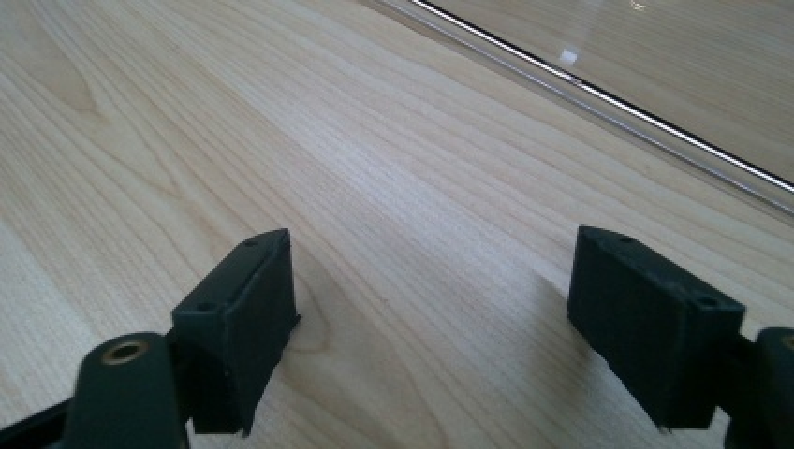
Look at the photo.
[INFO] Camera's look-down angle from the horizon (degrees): 61
